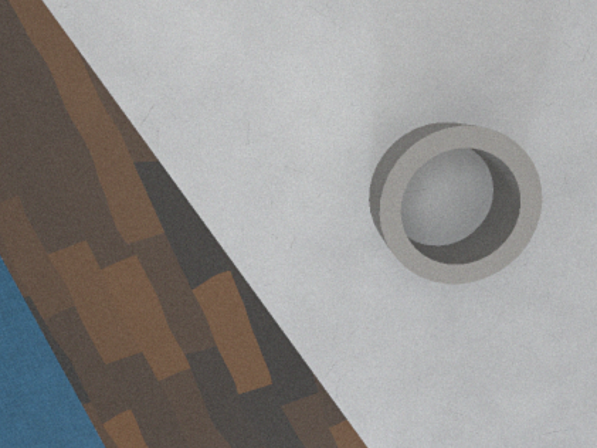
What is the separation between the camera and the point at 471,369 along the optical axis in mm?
434

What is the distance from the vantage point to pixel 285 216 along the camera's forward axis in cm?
40.3

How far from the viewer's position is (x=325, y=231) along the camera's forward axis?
0.406 m

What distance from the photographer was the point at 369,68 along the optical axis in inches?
15.02

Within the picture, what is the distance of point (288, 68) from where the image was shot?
1.248ft

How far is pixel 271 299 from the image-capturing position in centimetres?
41.7

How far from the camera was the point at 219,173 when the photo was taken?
39.5 centimetres

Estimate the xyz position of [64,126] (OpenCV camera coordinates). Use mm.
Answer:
(-166, -69, 386)

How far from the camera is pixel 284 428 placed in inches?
17.46

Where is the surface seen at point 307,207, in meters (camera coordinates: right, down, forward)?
(0.006, -0.012, 0.402)

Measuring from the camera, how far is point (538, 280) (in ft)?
1.371
